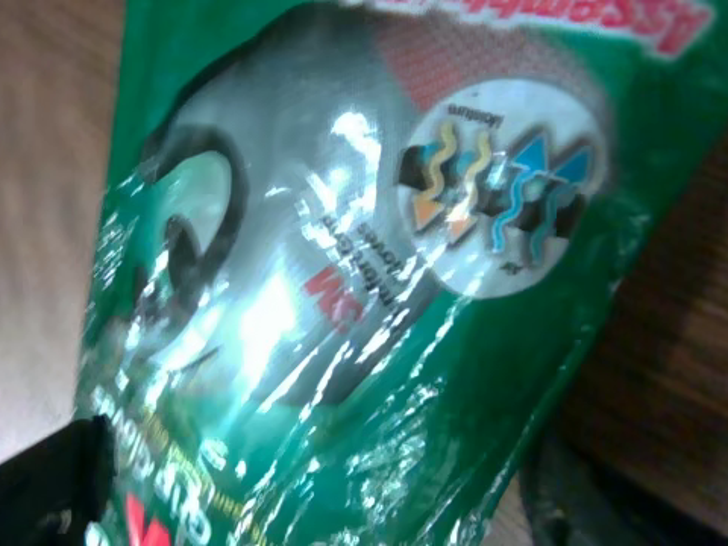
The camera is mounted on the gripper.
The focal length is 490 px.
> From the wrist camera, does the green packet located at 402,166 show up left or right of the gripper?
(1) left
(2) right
(2) right
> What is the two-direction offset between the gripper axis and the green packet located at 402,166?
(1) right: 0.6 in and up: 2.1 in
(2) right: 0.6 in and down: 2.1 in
(1) right: 0.6 in and up: 2.1 in
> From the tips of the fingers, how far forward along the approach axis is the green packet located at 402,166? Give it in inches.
0.4 in
